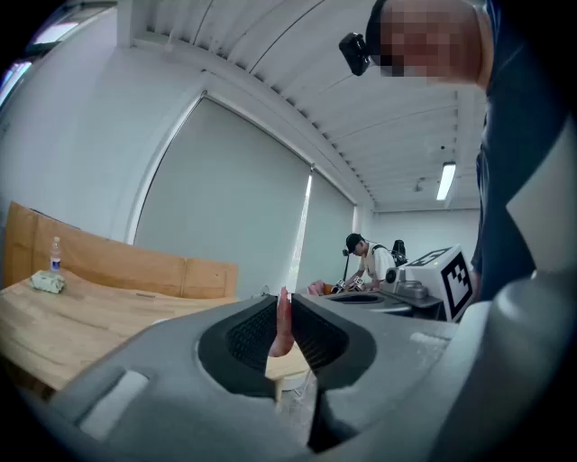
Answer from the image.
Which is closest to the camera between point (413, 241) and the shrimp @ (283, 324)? the shrimp @ (283, 324)
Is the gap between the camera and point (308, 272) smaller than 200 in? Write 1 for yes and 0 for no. 1
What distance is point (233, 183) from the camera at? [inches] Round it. 51 in
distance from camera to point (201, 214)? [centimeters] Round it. 109 cm
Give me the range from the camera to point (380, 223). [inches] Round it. 138 in
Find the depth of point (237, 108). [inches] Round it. 47 in
